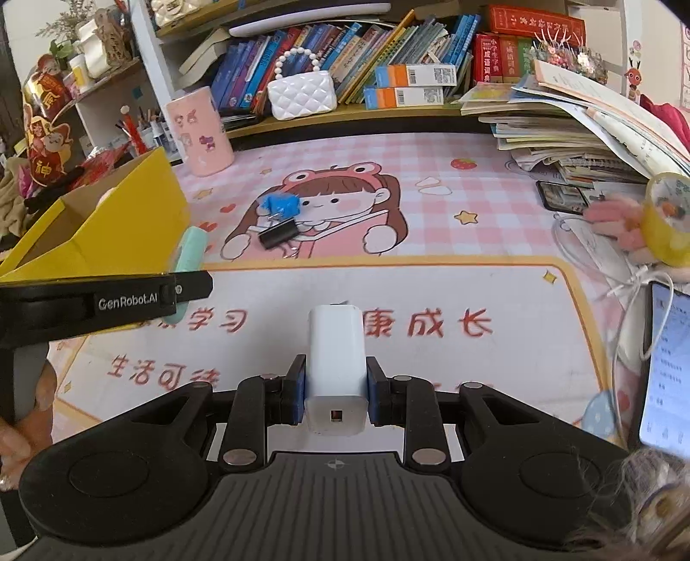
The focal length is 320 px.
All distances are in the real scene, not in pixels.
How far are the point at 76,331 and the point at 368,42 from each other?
64.2 cm

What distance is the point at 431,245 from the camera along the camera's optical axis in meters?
0.289

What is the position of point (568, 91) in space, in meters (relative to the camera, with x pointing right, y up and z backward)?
(0.277, 0.232, -0.251)

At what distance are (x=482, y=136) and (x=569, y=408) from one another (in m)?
0.469

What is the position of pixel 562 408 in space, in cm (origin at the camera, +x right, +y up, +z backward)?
(14.7, -7.8, -15.8)

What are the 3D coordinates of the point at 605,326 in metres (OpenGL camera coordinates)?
(0.215, -0.031, -0.187)

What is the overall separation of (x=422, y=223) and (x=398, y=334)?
13.9 cm

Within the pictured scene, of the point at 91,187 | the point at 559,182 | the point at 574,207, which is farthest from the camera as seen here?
the point at 91,187

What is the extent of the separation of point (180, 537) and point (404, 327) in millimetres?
212

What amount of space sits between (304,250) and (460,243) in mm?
152

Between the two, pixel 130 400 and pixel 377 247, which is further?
pixel 377 247

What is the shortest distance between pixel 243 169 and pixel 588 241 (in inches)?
20.56

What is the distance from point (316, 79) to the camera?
0.505m

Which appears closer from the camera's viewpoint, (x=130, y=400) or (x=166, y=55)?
(x=130, y=400)

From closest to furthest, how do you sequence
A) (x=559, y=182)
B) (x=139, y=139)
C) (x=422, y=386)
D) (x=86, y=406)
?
(x=422, y=386), (x=86, y=406), (x=559, y=182), (x=139, y=139)

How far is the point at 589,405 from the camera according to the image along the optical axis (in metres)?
0.152

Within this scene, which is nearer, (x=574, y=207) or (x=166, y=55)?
(x=574, y=207)

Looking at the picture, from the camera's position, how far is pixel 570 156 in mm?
307

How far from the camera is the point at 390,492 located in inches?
1.86

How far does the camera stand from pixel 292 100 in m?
0.532

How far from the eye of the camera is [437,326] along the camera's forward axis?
22.6cm

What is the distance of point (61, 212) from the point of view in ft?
1.237

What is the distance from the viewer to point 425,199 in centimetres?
34.9
